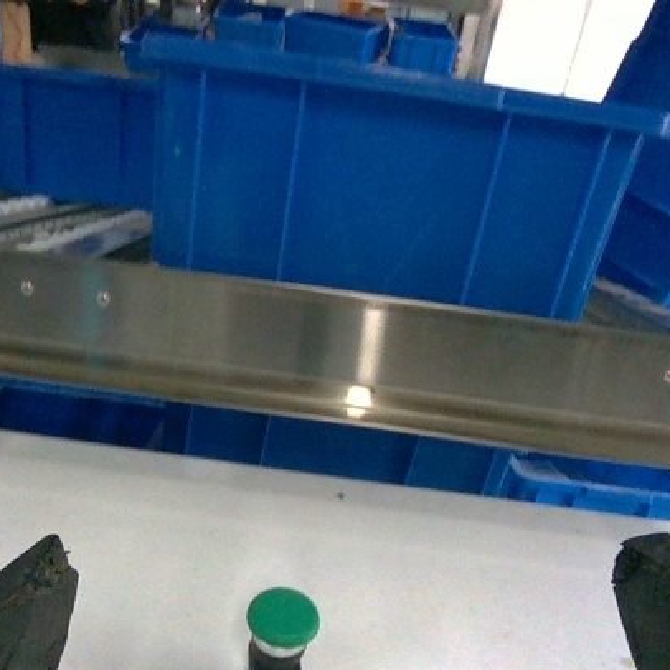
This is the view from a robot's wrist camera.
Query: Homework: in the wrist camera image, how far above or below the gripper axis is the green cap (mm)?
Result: down 196mm
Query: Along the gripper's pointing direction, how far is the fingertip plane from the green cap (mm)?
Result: 166mm
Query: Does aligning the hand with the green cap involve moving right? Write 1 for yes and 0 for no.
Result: 0
